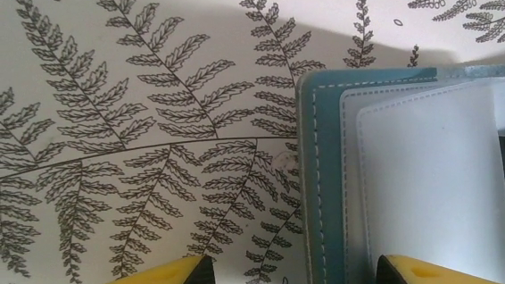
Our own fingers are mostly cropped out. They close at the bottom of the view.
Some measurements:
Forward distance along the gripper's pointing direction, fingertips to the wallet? 21 mm in the pointing direction.
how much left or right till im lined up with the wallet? Probably 33 mm to the right.
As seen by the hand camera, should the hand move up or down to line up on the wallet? Head up to aim at the wallet.
